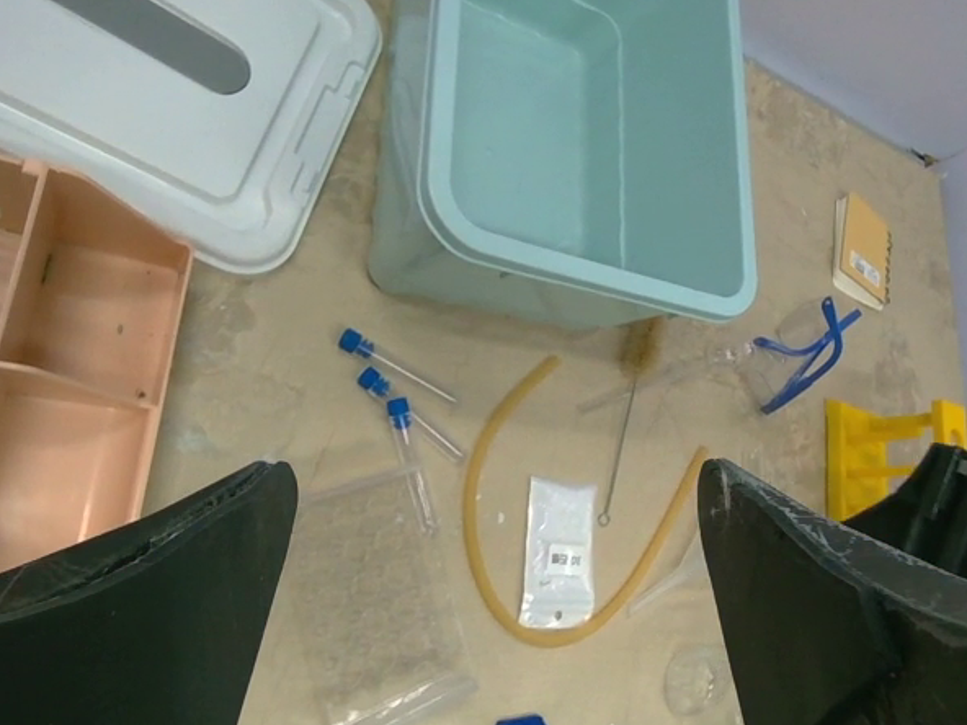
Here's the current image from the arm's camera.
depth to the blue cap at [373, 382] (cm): 41.8
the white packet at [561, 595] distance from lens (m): 0.467
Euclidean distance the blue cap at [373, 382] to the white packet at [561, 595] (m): 0.189
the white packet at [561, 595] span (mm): 94
